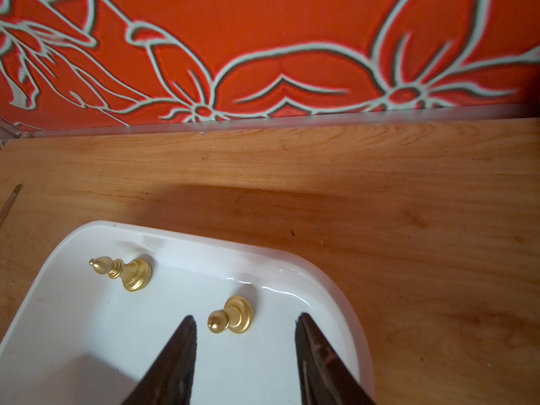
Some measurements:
Is the gold bishop @ (122, 272) less than 10 cm from where the fingers end? Write 1 for yes and 0 for no. 0
If we only count the gripper's forward direction, how far is the gold pawn @ (231, 319) from the fingertips? Approximately 5.2 cm.
How big is the sideways gap from the hand to the gold pawn @ (231, 319), and which way? Roughly 1.4 cm left.
